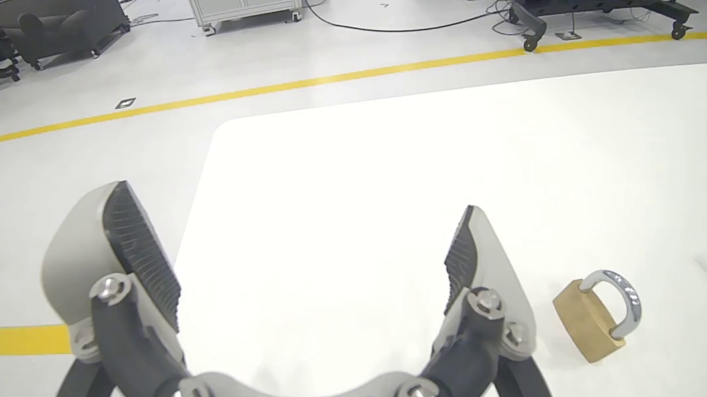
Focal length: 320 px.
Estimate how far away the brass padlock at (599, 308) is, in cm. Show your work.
Actual size: about 4.7 cm
Endpoints: (581, 279), (623, 346)
Size in pixels = sqrt((623 - 581)^2 + (346 - 279)^2) = 79 px
Distance from the camera = focal length * actual size / size in pixels = 320 * 4.7 / 79 = 19.0 cm
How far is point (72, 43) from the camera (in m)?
2.959
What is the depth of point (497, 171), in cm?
32.7
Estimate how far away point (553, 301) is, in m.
0.232
